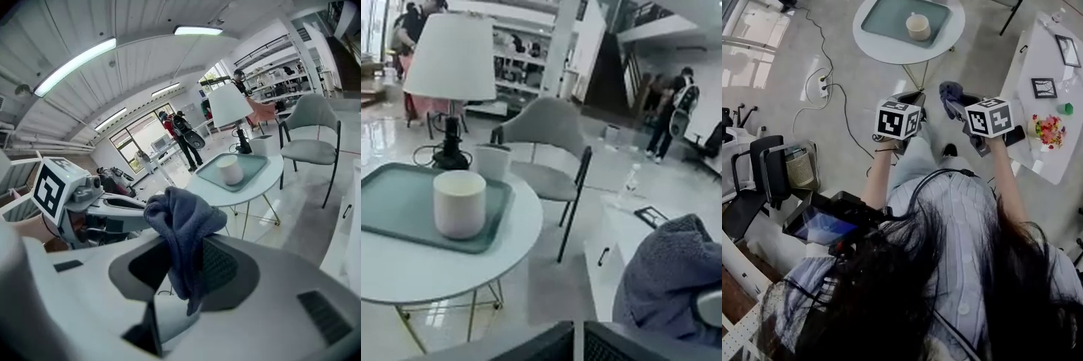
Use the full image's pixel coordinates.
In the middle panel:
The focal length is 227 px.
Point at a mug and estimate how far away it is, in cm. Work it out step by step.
Pixel: (458, 205)
Opposite edges: (433, 203), (485, 203)
Apparent span = 485 - 433 = 52 px
Physical span ~ 8.1 cm
Depth = focal length * physical span / apparent span = 227 * 8.1 / 52 = 35.4 cm
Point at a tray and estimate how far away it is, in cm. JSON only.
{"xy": [375, 205], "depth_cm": 36.3}
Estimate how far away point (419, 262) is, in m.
0.300
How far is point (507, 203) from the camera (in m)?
0.490
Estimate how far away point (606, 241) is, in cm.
105.2
